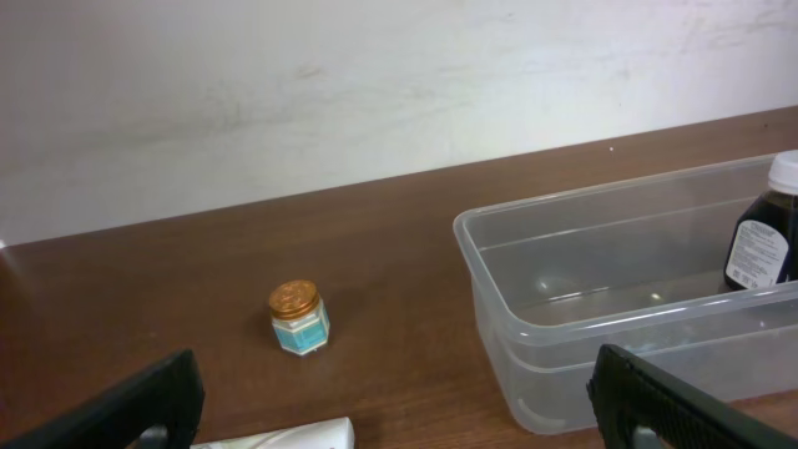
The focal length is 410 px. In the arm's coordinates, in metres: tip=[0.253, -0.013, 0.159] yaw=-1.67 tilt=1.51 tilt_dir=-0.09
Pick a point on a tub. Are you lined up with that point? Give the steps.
Tub: pixel (680, 346)
Spot straight below the gripper: below the picture
Gap right in the picture ≈ 0.133 m
Gap up in the picture ≈ 0.085 m
Picture right, in the arm's axes = (cos(yaw), sin(yaw)) = (cos(-1.67), sin(-1.67)) = (-0.099, -0.995)
Picture up, in the arm's axes = (-sin(yaw), cos(yaw)) = (0.995, -0.099)
Move = gap right × picture right + gap up × picture up = 0.133 × (-0.099, -0.995) + 0.085 × (0.995, -0.099) = (0.071, -0.141) m
Target = tip + move = (0.253, -0.013) + (0.071, -0.141) = (0.324, -0.154) m
Length of the move = √(0.071² + (-0.141)²) = 0.158 m
Lined up (within 0.02 m)? 0.158 ≥ 0.02, so no
